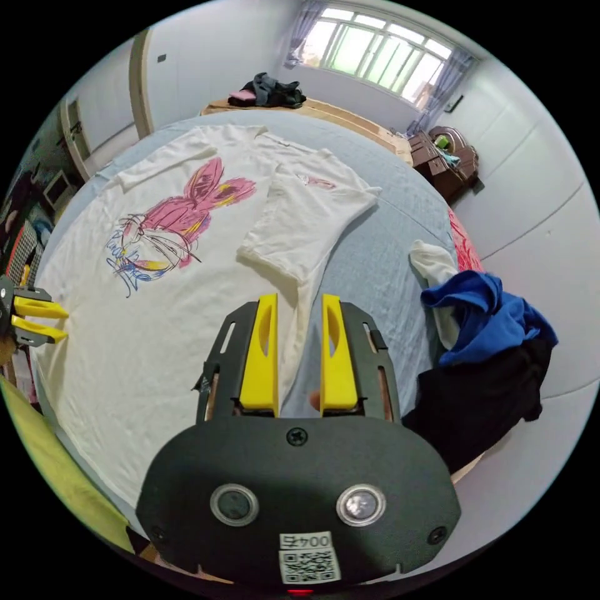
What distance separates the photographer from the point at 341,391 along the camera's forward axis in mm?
64

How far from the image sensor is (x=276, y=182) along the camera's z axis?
11.07 inches

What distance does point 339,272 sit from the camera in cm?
25.2

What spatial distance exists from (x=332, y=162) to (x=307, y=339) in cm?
41.2

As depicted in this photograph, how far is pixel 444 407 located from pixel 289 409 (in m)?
0.217

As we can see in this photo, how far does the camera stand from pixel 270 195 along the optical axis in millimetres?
268

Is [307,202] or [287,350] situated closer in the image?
[287,350]

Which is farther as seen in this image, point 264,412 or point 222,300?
point 222,300

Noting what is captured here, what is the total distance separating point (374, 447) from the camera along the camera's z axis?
4.1 centimetres

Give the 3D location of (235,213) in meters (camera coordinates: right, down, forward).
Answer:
(-0.104, -0.143, 0.242)

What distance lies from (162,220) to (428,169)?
5.120 ft

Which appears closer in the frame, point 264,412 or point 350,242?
point 264,412

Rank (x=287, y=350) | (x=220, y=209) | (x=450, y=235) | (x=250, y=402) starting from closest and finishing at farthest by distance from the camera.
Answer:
(x=250, y=402)
(x=287, y=350)
(x=220, y=209)
(x=450, y=235)

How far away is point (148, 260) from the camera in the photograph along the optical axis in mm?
189

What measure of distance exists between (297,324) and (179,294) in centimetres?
15.5

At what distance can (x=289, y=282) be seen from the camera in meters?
0.226

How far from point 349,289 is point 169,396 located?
0.904ft

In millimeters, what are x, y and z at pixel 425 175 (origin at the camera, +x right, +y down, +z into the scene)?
(922, -956, 885)

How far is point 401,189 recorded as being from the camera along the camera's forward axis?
1.299ft

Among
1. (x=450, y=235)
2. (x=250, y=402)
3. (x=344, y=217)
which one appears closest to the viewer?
(x=250, y=402)

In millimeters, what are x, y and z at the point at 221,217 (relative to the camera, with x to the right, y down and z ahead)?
(-124, -134, 234)

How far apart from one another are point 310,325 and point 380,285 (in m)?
0.139

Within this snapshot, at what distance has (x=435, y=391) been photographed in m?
0.193
